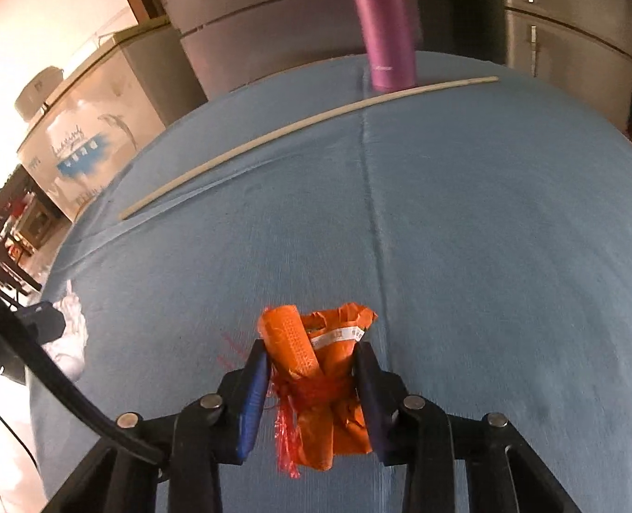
In camera coordinates, the orange packet at (321, 377) has a depth of 10.2 centimeters.
The distance from the camera to the point at (373, 283) is 16.1 centimeters.
The nearer to the camera, of the point at (259, 444) and the point at (400, 161), is the point at (259, 444).
Checking the point at (336, 92) against the point at (148, 273), the one with less depth is the point at (148, 273).
The depth at the point at (292, 311) is 11.0 centimeters.
The point at (527, 416) is at a depth of 9.4 centimeters.
